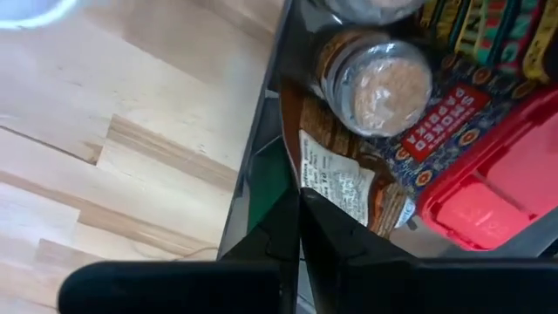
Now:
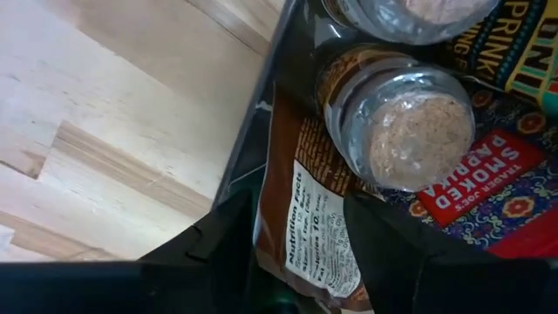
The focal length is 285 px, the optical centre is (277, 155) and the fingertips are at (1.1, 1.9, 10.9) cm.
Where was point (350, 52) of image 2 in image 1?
[337, 36]
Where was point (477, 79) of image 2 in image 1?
[438, 46]
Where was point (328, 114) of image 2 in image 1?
[324, 85]
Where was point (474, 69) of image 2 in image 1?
[435, 38]
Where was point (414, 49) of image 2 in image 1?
[387, 27]
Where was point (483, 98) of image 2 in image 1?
[449, 61]
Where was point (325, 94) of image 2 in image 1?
[321, 70]
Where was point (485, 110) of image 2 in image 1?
[450, 70]
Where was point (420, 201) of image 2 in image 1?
[404, 147]
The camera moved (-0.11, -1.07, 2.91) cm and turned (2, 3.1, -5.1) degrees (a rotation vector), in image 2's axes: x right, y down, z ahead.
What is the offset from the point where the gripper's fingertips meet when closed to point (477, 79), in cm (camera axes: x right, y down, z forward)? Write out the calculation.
Same point in image 1: (438, 46)
Lens distortion: small
Without the rotation = (438, 46) rotated by (-2, -3.1, 5.1) degrees = (425, 74)
Parallax in x = 425 − 477 = -52 px
Pixels from centre = 425 − 277 = 148 px
Depth = (focal length × move right − pixels from centre × move ahead) / parallax = (285 × (-0.11) − 148 × 2.91) / (-52) = (-31.35 − 430.68) / (-52) = -462.03 / (-52) = 8.9 cm
Right of the camera = (x − centre x) × depth / focal length = (477 − 277) × 8.9 / 285 = 6.2 cm
Down from the camera = (y − centre y) × depth / focal length = (79 − 155) × 8.9 / 285 = -2.4 cm
Offset = (right, down, depth) − fingertips = (6.2, -2.4, 8.9) − (1.1, 1.9, 10.9) = (5.1, -4.3, -2.0) cm
Between the fingers? no
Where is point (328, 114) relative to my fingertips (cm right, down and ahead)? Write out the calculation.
Same point in image 1: (324, 85)
Lens distortion: small
Without the rotation = (324, 85) rotated by (-2, -3.1, 5.1) degrees = (313, 100)
Parallax in x = 313 − 328 = -15 px
Pixels from centre = 313 − 277 = 36 px
Depth = (focal length × move right − pixels from centre × move ahead) / parallax = (285 × (-0.11) − 36 × 2.91) / (-15) = (-31.35 − 104.76) / (-15) = -136.11 / (-15) = 9.1 cm
Right of the camera = (x − centre x) × depth / focal length = (328 − 277) × 9.1 / 285 = 1.6 cm
Down from the camera = (y − centre y) × depth / focal length = (114 − 155) × 9.1 / 285 = -1.3 cm
Offset = (right, down, depth) − fingertips = (1.6, -1.3, 9.1) − (1.1, 1.9, 10.9) = (0.5, -3.2, -1.8) cm
Between the fingers? no
